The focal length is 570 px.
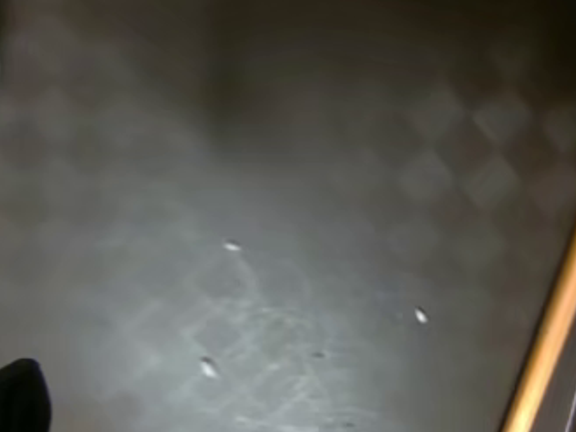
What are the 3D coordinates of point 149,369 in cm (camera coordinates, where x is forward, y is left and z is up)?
(17.5, 4.2, -4.6)

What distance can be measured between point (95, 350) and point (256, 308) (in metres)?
0.05

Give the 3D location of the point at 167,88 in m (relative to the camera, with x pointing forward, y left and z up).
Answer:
(0.147, 0.031, 0.033)

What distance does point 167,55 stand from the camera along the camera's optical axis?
144 millimetres

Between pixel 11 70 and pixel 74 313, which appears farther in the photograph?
pixel 74 313

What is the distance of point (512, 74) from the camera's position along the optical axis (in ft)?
0.46

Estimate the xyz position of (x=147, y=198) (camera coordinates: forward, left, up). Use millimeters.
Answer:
(157, 38, 5)

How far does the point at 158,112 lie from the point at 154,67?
0.038ft

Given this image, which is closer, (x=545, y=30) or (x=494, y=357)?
(x=545, y=30)

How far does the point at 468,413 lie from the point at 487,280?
45mm

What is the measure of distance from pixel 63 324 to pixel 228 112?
3.19 inches

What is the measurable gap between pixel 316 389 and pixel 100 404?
0.220ft

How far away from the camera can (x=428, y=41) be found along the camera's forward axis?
13.9 centimetres

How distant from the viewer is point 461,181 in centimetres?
15.1

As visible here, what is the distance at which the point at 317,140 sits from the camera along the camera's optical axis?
14.9cm

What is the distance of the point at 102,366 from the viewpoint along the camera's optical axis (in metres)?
0.17

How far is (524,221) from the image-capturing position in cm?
15.3

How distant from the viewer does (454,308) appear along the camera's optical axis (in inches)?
6.41

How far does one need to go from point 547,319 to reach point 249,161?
0.10 m

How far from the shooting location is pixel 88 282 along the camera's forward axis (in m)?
0.17

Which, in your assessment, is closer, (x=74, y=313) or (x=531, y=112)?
(x=531, y=112)
